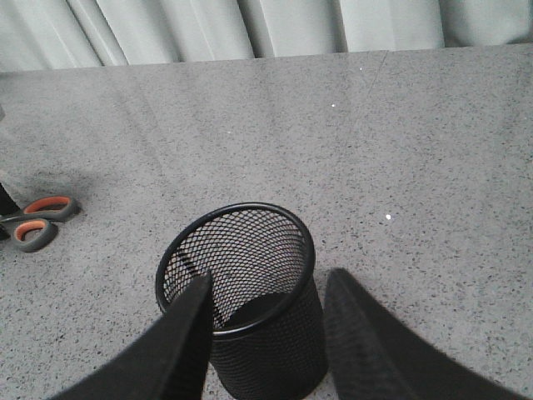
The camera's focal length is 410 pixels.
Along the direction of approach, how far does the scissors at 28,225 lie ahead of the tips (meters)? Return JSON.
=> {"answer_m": 0.310}
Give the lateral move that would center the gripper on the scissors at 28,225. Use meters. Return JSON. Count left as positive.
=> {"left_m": 0.257}
